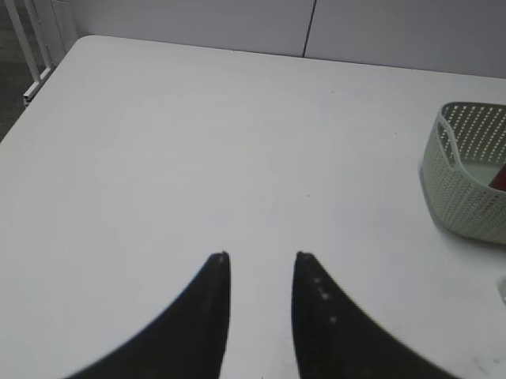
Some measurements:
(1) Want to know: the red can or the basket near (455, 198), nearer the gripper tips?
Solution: The basket
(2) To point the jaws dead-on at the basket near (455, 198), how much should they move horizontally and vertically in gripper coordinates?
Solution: 18.5 cm right, then 7.5 cm down
